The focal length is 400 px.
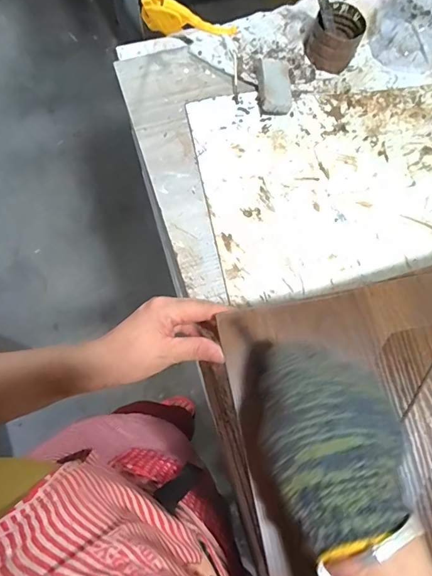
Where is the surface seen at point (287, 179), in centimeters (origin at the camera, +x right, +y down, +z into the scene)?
(8.9, -13.6, 49.9)

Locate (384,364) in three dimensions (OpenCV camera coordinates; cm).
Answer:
(13.9, 6.3, 33.3)

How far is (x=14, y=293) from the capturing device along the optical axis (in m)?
1.487

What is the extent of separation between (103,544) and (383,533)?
0.143 m

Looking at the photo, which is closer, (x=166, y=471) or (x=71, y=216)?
(x=166, y=471)

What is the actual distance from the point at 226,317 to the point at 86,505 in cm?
16.4

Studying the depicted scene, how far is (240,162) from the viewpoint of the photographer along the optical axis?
50.3 centimetres

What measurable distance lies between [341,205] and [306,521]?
37.0cm

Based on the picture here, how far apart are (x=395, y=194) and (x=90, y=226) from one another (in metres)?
1.204

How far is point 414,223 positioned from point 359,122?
15.2 cm

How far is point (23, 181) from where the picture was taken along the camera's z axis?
1.517 m

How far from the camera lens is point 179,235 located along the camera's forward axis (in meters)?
0.475

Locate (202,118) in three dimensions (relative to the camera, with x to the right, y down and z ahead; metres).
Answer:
(-0.017, -0.219, 0.517)

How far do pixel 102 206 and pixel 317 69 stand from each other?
1.089m

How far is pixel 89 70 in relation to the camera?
1.764 m

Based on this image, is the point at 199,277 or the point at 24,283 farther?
the point at 24,283

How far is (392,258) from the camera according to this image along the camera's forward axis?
1.555ft

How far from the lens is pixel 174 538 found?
0.948ft

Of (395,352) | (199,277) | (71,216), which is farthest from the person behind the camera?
(71,216)

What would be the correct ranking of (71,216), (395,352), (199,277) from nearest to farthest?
(395,352)
(199,277)
(71,216)

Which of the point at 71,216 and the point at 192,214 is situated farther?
the point at 71,216

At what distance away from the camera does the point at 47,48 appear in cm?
171.8

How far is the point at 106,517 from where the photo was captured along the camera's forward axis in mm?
229
